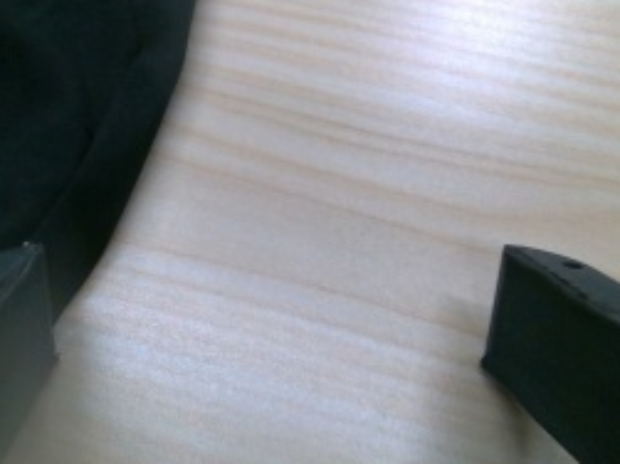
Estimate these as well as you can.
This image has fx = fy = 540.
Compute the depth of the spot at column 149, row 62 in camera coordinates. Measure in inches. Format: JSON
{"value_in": 5.3}
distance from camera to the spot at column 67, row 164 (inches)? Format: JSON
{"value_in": 4.1}
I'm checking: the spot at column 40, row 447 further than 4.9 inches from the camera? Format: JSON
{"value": false}
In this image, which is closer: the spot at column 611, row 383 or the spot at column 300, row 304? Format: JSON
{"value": "spot at column 611, row 383"}
